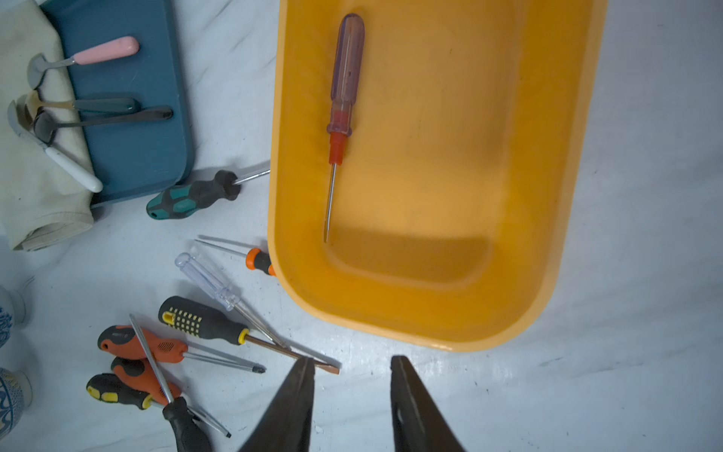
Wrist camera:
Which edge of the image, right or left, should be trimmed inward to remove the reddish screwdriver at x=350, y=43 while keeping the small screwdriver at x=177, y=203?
right
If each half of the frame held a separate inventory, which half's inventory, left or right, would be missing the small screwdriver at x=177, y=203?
right
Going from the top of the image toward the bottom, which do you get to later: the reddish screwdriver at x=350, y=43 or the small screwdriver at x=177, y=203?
the small screwdriver
